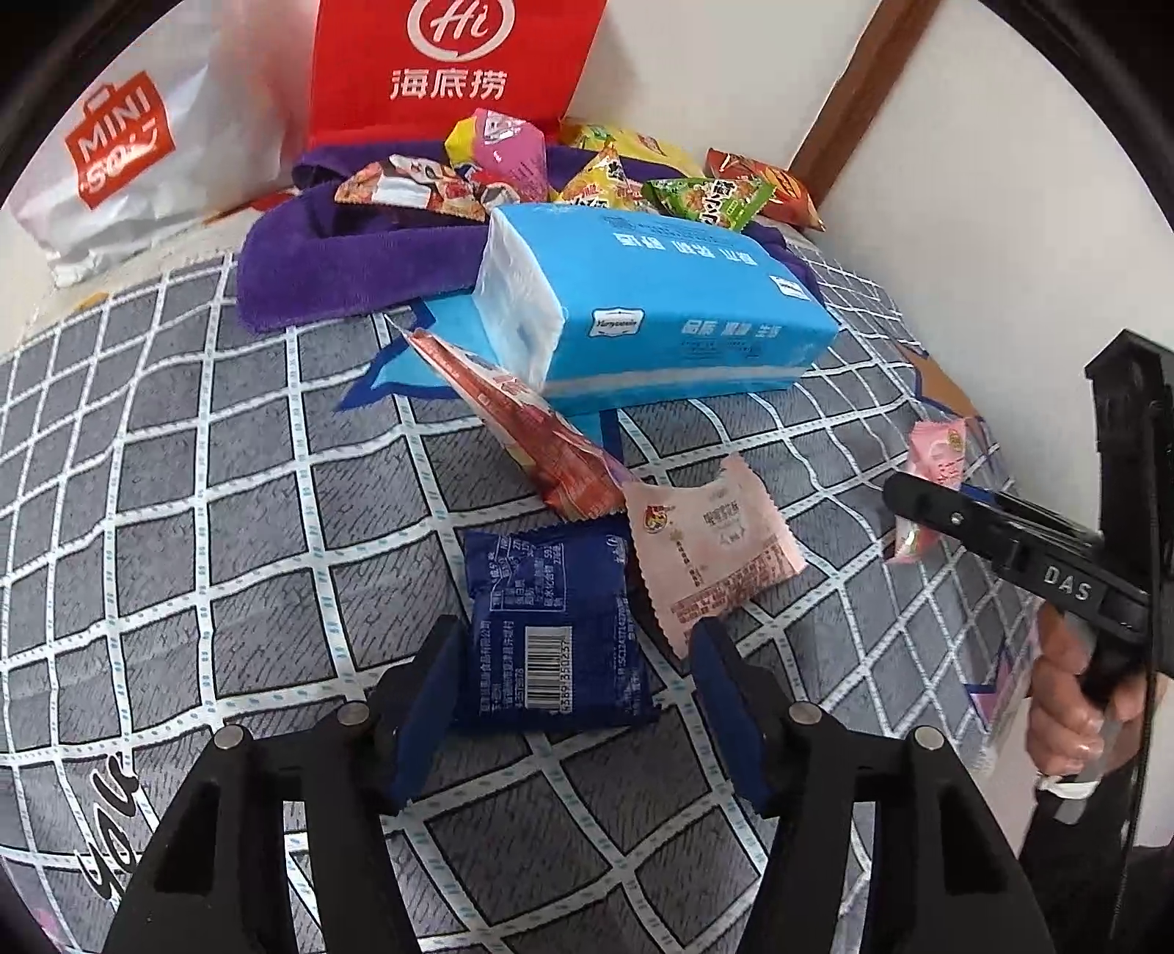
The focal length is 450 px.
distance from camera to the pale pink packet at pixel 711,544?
That's 13.9 cm.

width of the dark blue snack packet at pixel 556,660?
Approximately 4.1 cm.

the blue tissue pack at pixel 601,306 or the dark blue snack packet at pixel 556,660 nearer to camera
the dark blue snack packet

